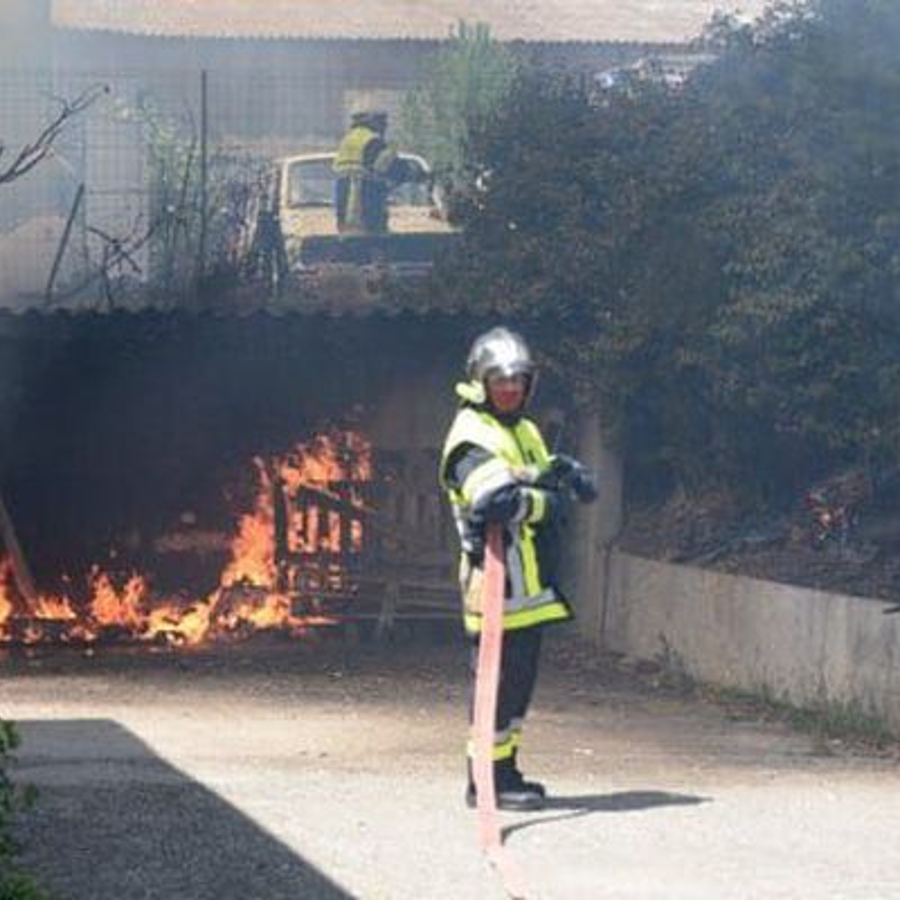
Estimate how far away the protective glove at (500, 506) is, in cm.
1044.5
